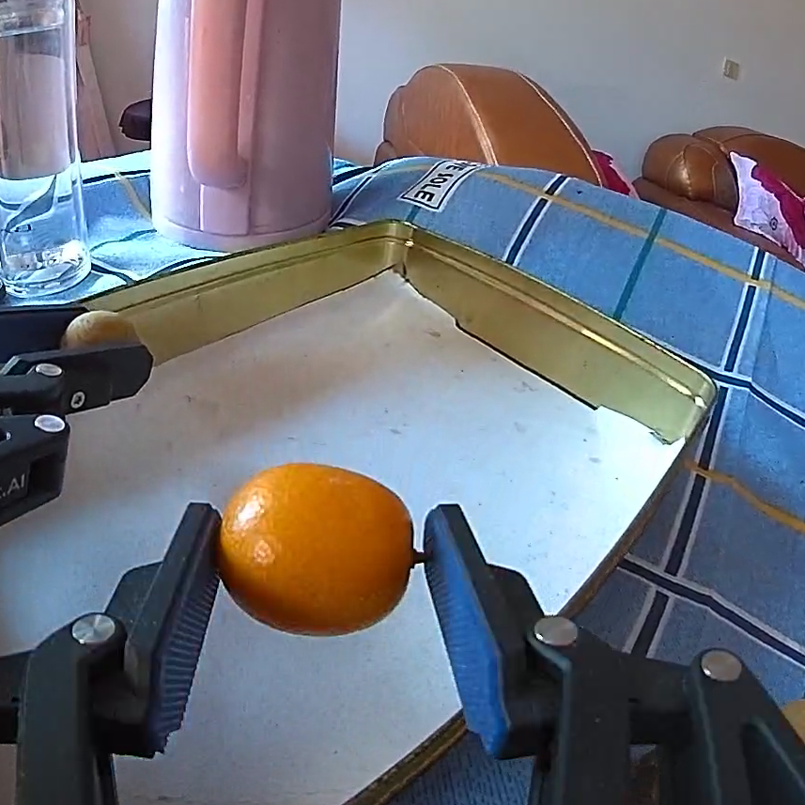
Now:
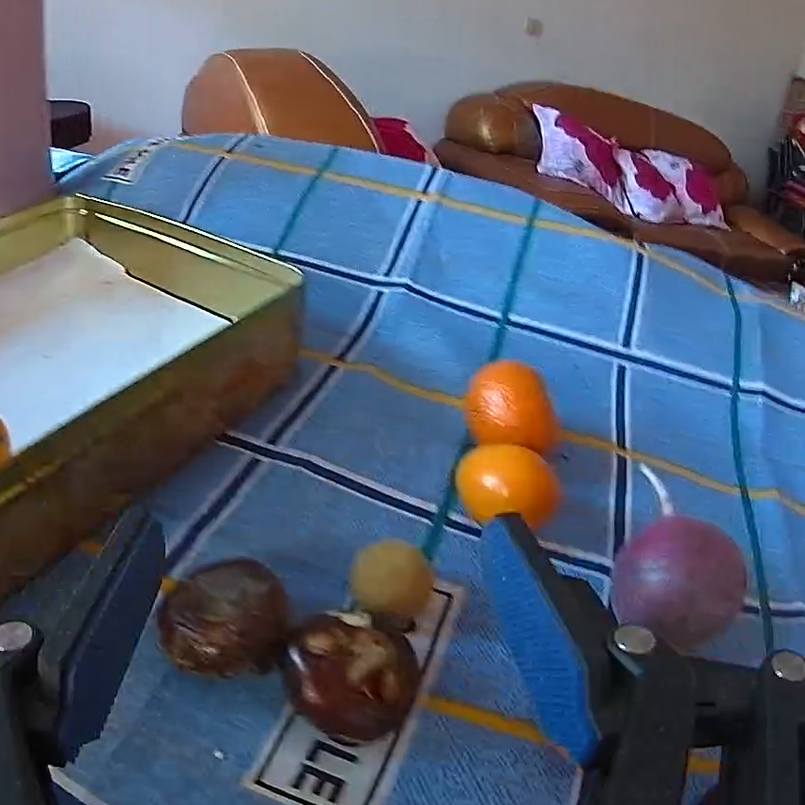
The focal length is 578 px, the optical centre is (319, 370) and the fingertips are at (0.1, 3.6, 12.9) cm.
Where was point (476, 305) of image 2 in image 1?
out of view
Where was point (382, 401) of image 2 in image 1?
[749, 523]
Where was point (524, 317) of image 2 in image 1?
out of view
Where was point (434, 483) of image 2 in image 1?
[803, 623]
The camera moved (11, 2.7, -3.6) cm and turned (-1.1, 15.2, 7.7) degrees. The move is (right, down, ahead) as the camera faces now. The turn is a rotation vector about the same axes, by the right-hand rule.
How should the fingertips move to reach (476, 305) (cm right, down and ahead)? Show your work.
Same point in image 1: out of view, so can't triangulate
Depth by eye ≈ 33.9 cm
Right of the camera ≈ 9.5 cm
Down from the camera ≈ -3.9 cm
Offset = (right, down, depth) − fingertips = (9.5, -3.9, 33.9) − (0.1, 3.6, 12.9) = (9.4, -7.5, 21.0) cm
Between the fingers? no
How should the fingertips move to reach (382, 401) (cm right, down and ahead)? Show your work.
Same point in image 1: (749, 523)
Lens distortion: too large to triangulate
Depth by eye ≈ 27.8 cm
Right of the camera = (x − centre x) × depth / focal length = (382 − 319) × 27.8 / 578 = 3.0 cm
Down from the camera = (y − centre y) × depth / focal length = (401 − 370) × 27.8 / 578 = 1.5 cm
Offset = (right, down, depth) − fingertips = (3.0, 1.5, 27.8) − (0.1, 3.6, 12.9) = (2.9, -2.1, 14.9) cm
Between the fingers? no
